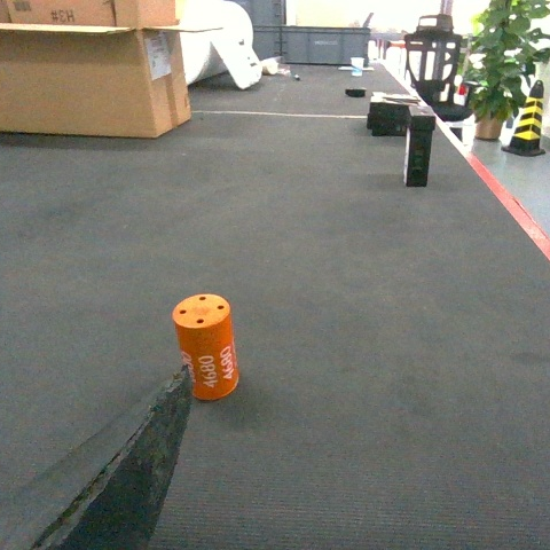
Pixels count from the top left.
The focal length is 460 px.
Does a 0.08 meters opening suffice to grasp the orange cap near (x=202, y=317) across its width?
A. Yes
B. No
A
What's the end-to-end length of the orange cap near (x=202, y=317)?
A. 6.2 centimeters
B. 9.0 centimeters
B
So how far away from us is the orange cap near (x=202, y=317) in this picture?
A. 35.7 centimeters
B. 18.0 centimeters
A
